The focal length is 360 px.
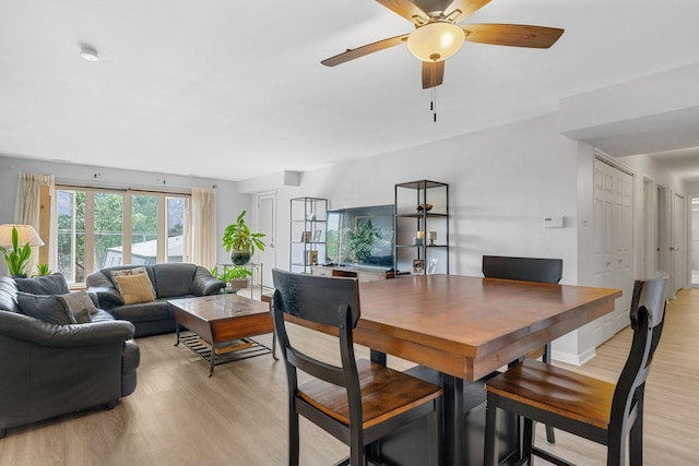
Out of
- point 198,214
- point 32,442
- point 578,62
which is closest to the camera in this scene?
point 32,442

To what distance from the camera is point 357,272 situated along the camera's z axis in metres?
5.11

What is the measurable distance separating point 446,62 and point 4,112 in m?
4.19

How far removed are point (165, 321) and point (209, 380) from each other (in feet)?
5.36

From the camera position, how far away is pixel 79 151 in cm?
517

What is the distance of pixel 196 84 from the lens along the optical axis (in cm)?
288

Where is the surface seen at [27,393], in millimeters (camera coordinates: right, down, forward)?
(-1945, 971, 2199)

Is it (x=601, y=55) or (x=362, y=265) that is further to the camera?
(x=362, y=265)

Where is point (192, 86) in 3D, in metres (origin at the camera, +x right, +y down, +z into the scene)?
(-1.26, -1.18, 2.93)

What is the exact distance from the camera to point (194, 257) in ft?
24.4

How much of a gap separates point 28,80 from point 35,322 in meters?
1.90

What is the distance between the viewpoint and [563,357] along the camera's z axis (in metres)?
3.42

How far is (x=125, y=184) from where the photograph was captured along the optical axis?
6699 millimetres

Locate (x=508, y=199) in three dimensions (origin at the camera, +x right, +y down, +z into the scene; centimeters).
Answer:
(169, -36, 386)

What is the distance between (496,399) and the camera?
1360 millimetres

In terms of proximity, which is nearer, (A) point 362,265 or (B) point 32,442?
(B) point 32,442

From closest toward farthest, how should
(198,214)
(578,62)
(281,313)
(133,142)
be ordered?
(281,313) → (578,62) → (133,142) → (198,214)

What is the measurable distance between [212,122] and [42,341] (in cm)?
251

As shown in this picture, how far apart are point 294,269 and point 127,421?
15.4ft

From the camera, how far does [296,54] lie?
7.91 ft

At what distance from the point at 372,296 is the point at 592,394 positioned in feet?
2.85

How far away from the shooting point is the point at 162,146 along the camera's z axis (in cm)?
493
